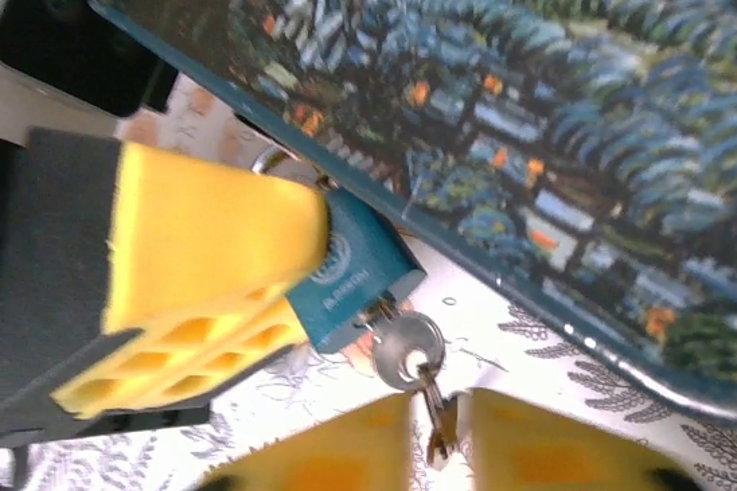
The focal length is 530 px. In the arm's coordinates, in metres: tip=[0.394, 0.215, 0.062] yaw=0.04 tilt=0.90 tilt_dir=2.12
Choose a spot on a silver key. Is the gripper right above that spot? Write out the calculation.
Silver key: pixel (406, 349)
Spot straight below the gripper: (444, 413)
Offset right in the picture ≈ -0.005 m
Offset up in the picture ≈ 0.011 m
Picture right, in the arm's axes = (cos(yaw), sin(yaw)) = (cos(0.04), sin(0.04)) = (0.999, 0.040)
Picture up, in the arm's axes = (-sin(yaw), cos(yaw)) = (-0.040, 0.999)
Move = offset right × picture right + offset up × picture up = -0.005 × (0.999, 0.040) + 0.011 × (-0.040, 0.999) = (-0.005, 0.011) m
Goal = tip + move = (0.394, 0.215) + (-0.005, 0.011) = (0.389, 0.226) m
Length of the move = √((-0.005)² + 0.011²) = 0.012 m
Lined up (within 0.02 m)? 0.012 < 0.02, so yes
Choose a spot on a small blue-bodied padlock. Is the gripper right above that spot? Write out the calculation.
Small blue-bodied padlock: pixel (353, 281)
Spot straight below the gripper: (444, 413)
Offset right in the picture ≈ -0.010 m
Offset up in the picture ≈ 0.022 m
Picture right, in the arm's axes = (cos(yaw), sin(yaw)) = (cos(0.04), sin(0.04)) = (0.999, 0.040)
Picture up, in the arm's axes = (-sin(yaw), cos(yaw)) = (-0.040, 0.999)
Move = offset right × picture right + offset up × picture up = -0.010 × (0.999, 0.040) + 0.022 × (-0.040, 0.999) = (-0.011, 0.022) m
Goal = tip + move = (0.394, 0.215) + (-0.011, 0.022) = (0.383, 0.237) m
Length of the move = √((-0.011)² + 0.022²) = 0.025 m
Lined up (within 0.02 m)? 0.025 ≥ 0.02, so no
